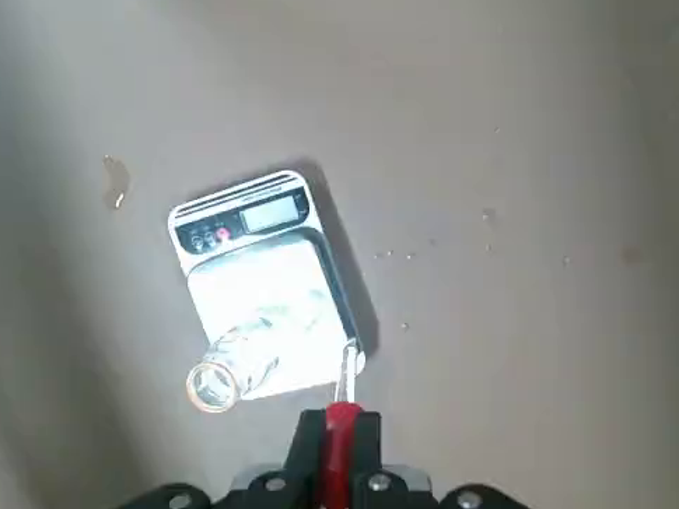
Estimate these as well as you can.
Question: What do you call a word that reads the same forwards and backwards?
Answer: It is called a palindrome.

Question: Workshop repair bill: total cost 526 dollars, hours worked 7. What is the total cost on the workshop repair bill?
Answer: The total cost is 526 dollars.

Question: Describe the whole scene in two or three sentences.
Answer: A small digital scale sits at an angle on a plain greyish surface, with a clear glass container on its bright platform. A dark gripper at the bottom edge holds a red object with a clear, slender tip. Drops and a small puddle of liquid are scattered on the surface.

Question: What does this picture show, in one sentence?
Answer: A robot-style gripper holds a red object with a clear tip beside a digital scale with a small glass container on it, on a surface spotted with liquid.

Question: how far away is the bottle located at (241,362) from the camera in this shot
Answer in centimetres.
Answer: 44 centimetres

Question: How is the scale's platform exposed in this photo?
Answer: Very bright, nearly washed out

